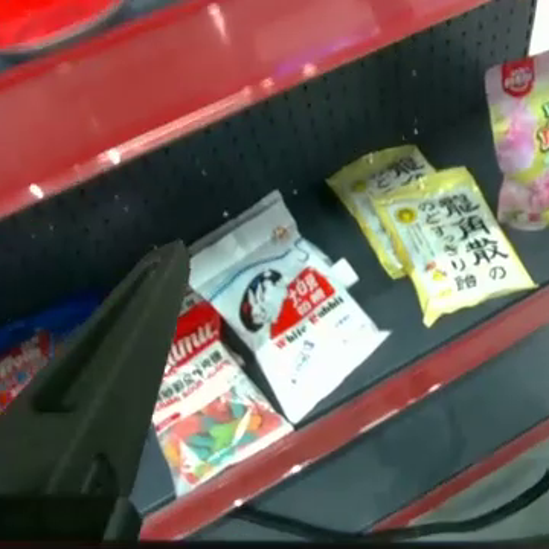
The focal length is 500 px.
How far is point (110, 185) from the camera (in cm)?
53.3
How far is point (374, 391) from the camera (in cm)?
52.1
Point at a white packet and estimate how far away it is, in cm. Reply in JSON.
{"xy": [264, 279], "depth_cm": 54.6}
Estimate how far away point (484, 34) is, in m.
0.630
